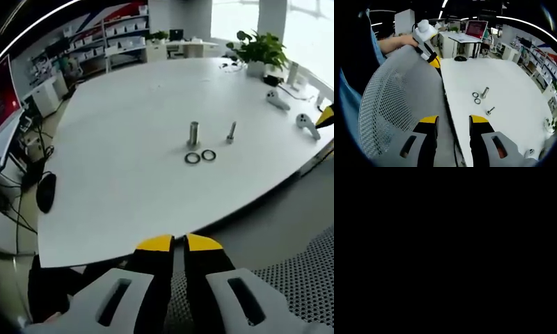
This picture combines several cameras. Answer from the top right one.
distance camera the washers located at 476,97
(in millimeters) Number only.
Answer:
356
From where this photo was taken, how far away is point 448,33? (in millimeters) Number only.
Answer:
2664
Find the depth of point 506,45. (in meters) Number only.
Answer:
2.50
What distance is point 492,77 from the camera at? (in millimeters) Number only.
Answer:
486
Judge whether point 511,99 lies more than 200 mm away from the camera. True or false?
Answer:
true
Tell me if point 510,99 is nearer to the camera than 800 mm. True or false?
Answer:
true
